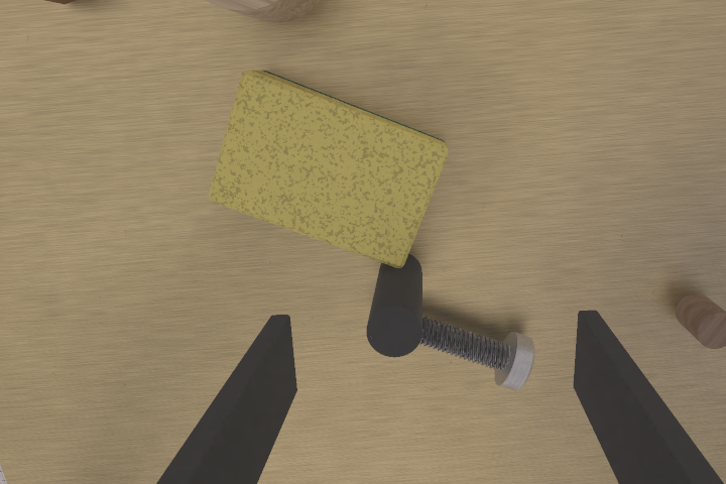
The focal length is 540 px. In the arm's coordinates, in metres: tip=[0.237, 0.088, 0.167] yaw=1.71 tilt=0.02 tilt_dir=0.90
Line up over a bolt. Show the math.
Bolt: at (483, 350)
Spot straight below the gripper: (427, 202)
Error right in the picture ≈ 0.029 m
Error up in the picture ≈ -0.077 m
Picture right, in the arm's axes = (cos(yaw), sin(yaw)) = (cos(1.71), sin(1.71)) = (-0.139, 0.990)
Picture up, in the arm's axes = (-sin(yaw), cos(yaw)) = (-0.990, -0.139)
Move = error right × picture right + error up × picture up = 0.029 × (-0.139, 0.990) + (-0.077) × (-0.990, -0.139) = (0.072, 0.039) m
Goal = tip + move = (0.237, 0.088) + (0.072, 0.039) = (0.309, 0.127) m
Distance to move = √(0.072² + 0.039²) = 0.082 m
Lined up before the move (within 0.02 m)? 0.082 ≥ 0.02, so no
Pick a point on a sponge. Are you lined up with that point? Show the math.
Sponge: at (326, 167)
Spot straight below the gripper: (427, 202)
Error right in the picture ≈ -0.046 m
Error up in the picture ≈ 0.025 m
Picture right, in the arm's axes = (cos(yaw), sin(yaw)) = (cos(1.71), sin(1.71)) = (-0.139, 0.990)
Picture up, in the arm's axes = (-sin(yaw), cos(yaw)) = (-0.990, -0.139)
Move = error right × picture right + error up × picture up = -0.046 × (-0.139, 0.990) + 0.025 × (-0.990, -0.139) = (-0.018, -0.049) m
Goal = tip + move = (0.237, 0.088) + (-0.018, -0.049) = (0.219, 0.039) m
Distance to move = √((-0.018)² + (-0.049)²) = 0.052 m
Lined up (within 0.02 m)? 0.052 ≥ 0.02, so no
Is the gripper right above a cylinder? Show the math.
Cylinder: at (396, 310)
Spot straight below the gripper: (427, 202)
Error right in the picture ≈ -0.014 m
Error up in the picture ≈ -0.028 m
Picture right, in the arm's axes = (cos(yaw), sin(yaw)) = (cos(1.71), sin(1.71)) = (-0.139, 0.990)
Picture up, in the arm's axes = (-sin(yaw), cos(yaw)) = (-0.990, -0.139)
Move = error right × picture right + error up × picture up = -0.014 × (-0.139, 0.990) + (-0.028) × (-0.990, -0.139) = (0.030, -0.010) m
Goal = tip + move = (0.237, 0.088) + (0.030, -0.010) = (0.267, 0.078) m
Distance to move = √(0.030² + (-0.010)²) = 0.032 m
Lined up (within 0.02 m)? 0.032 ≥ 0.02, so no
